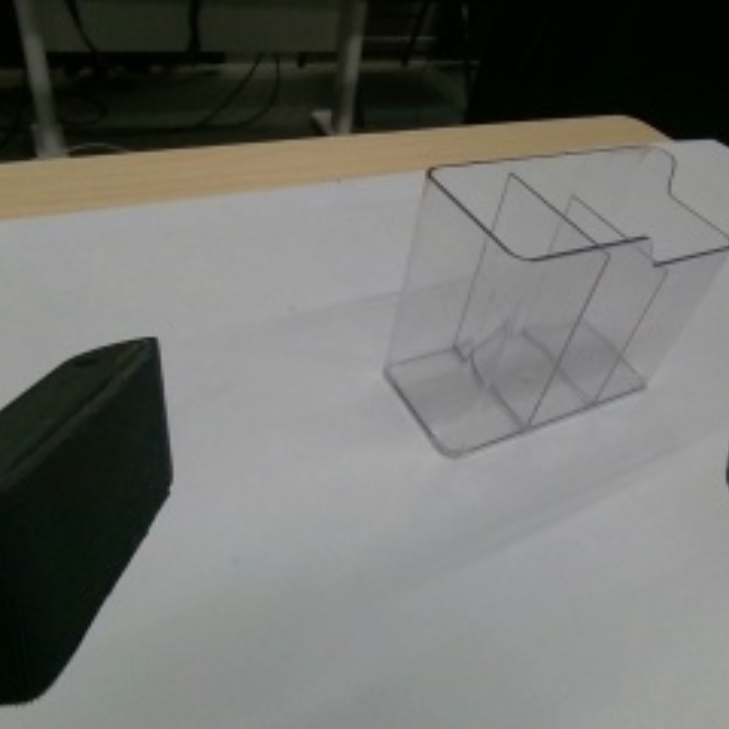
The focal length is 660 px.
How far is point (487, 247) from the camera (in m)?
0.219
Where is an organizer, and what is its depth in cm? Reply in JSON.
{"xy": [566, 262], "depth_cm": 21.9}
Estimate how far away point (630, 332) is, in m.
0.279
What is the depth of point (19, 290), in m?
0.303
